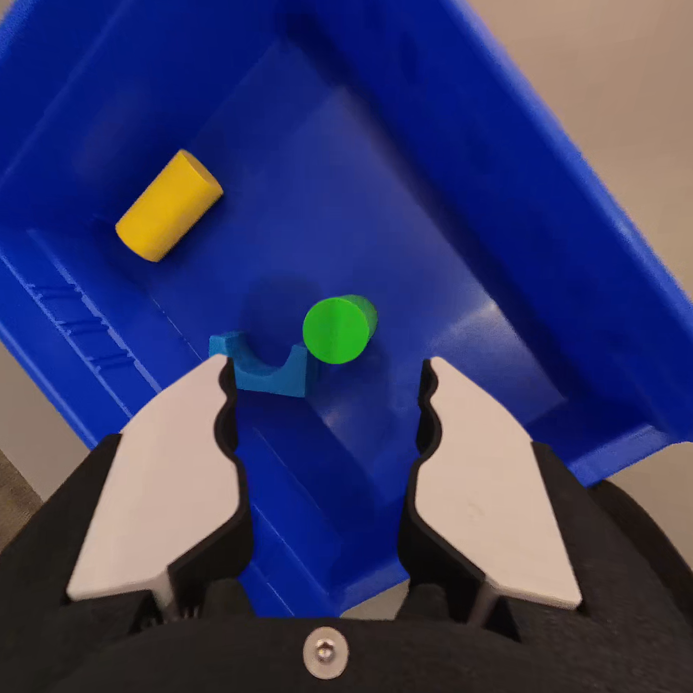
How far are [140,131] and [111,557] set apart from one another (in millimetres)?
229

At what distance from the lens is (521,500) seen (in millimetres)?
75

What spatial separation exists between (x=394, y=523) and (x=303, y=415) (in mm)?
91

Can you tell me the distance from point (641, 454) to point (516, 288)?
0.327 ft

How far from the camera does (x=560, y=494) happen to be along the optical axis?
77mm

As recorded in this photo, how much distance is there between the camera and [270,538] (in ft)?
0.692

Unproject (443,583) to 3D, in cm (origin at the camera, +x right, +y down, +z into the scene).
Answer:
(1.7, 4.3, 6.6)

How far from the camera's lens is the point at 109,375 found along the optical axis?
19.5 centimetres

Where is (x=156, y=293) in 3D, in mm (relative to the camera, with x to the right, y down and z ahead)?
(-130, -34, 263)

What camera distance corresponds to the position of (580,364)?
0.212 m

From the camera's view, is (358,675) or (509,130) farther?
(509,130)

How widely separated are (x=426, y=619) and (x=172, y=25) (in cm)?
24.3

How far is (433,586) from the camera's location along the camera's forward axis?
0.057 meters

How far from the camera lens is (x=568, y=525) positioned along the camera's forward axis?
0.229 feet

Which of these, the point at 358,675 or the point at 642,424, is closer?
the point at 358,675

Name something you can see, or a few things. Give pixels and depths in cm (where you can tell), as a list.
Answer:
- blue bin (517,131): 13.4 cm
- blue arch block (268,367)
- green cylinder (335,330): 18.0 cm
- yellow cylinder (168,205): 21.9 cm

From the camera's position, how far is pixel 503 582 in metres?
0.059
